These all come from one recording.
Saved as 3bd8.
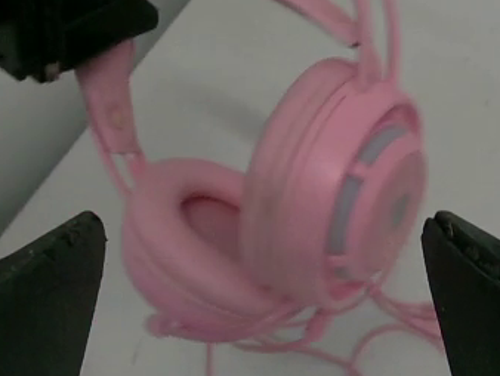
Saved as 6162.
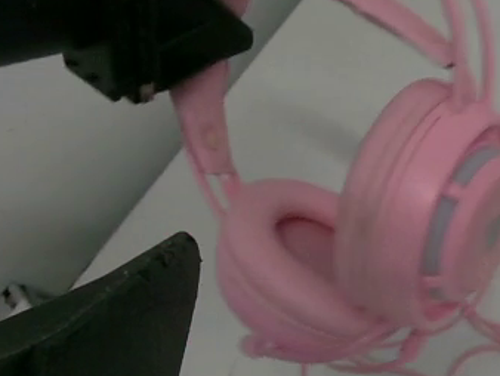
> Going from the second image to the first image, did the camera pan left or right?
right
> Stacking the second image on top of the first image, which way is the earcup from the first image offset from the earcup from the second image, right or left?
left
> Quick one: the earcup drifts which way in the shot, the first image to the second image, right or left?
right
